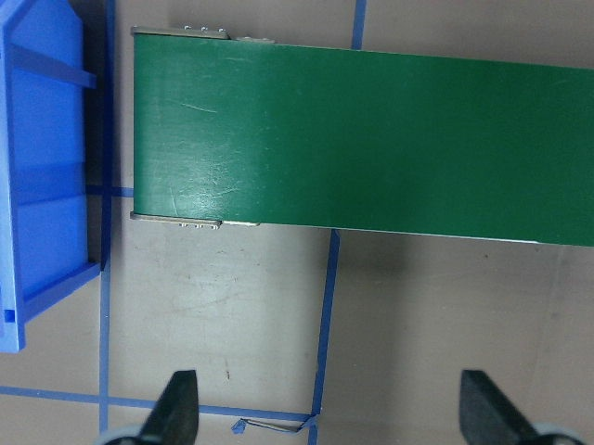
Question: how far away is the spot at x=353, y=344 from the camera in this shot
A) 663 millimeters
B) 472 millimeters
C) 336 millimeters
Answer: B) 472 millimeters

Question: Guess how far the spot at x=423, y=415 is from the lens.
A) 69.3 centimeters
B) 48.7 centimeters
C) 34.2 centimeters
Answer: B) 48.7 centimeters

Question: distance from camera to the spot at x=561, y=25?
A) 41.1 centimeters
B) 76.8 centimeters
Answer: A) 41.1 centimeters

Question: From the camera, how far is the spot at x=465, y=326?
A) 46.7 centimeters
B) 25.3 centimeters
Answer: A) 46.7 centimeters

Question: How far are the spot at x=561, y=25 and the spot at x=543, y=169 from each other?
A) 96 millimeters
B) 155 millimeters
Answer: B) 155 millimeters

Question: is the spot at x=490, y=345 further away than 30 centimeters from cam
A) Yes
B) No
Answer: A) Yes

